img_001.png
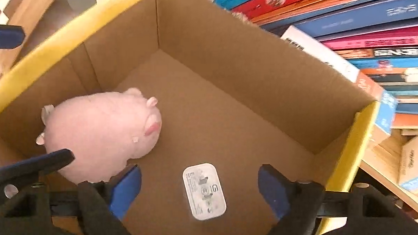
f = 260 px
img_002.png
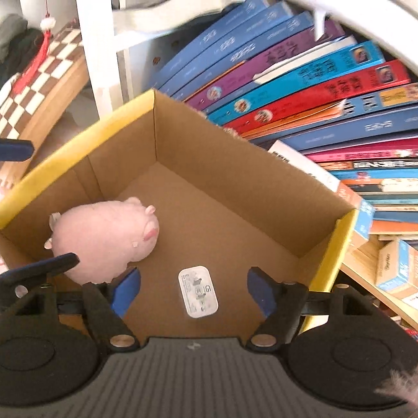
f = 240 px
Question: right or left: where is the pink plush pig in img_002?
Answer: left

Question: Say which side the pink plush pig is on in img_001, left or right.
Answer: left

